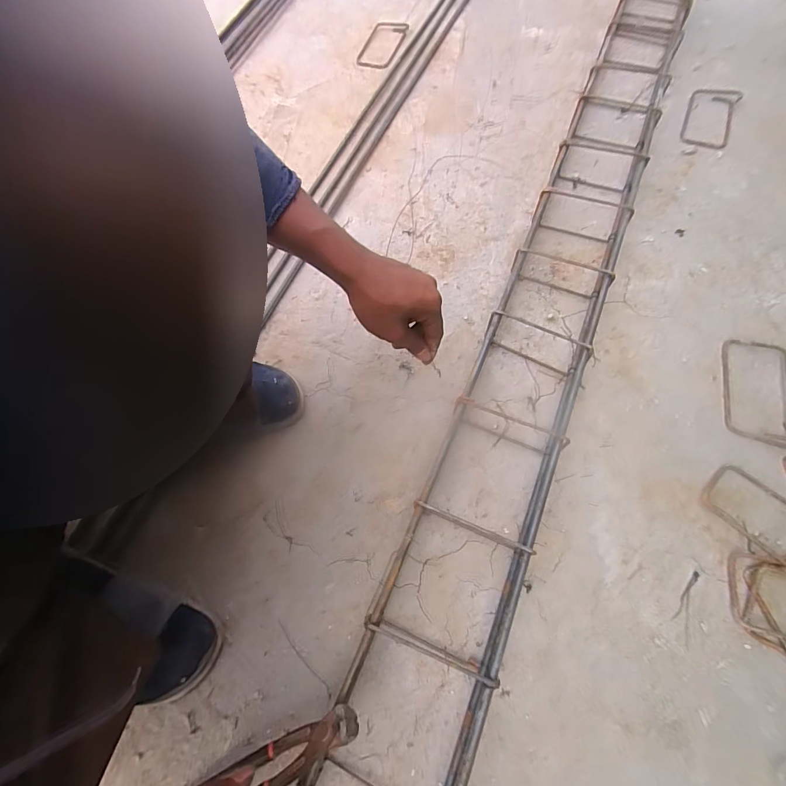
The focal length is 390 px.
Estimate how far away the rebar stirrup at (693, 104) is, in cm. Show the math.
Edge pixels: (717, 89), (702, 148)
Actual span ~ 12.3 cm
Span in pixels = sqrt((717 - 702)**2 + (148 - 89)**2) = 61 px
Distance = focal length * actual span / span in pixels = 390 * 12.3 / 61 = 78.6 cm
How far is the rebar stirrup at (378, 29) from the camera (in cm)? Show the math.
Edge pixels: (396, 21), (369, 69)
Actual span ~ 13.1 cm
Span in pixels = sqrt((396 - 369)**2 + (69 - 21)**2) = 55 px
Distance = focal length * actual span / span in pixels = 390 * 13.1 / 55 = 92.9 cm
